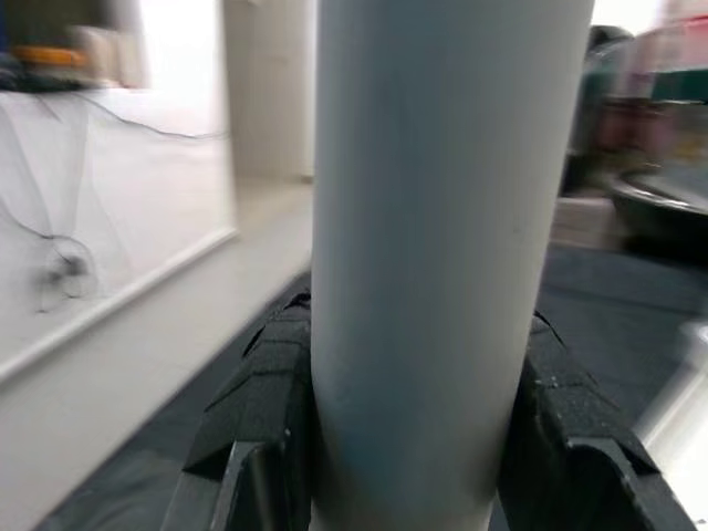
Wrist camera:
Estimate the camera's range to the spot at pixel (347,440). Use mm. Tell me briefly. Around 66 mm.
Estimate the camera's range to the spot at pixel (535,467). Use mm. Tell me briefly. Around 65 mm.
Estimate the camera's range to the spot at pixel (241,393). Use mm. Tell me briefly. Around 66 mm.
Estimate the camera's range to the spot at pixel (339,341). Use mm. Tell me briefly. Around 62 mm.
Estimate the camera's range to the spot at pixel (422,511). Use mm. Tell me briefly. Around 67 mm.
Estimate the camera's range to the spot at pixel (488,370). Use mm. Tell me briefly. Around 61 mm.
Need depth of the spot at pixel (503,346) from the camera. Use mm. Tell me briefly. Maybe 61 mm.
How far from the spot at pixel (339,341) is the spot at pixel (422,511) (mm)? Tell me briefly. Looks like 30 mm.
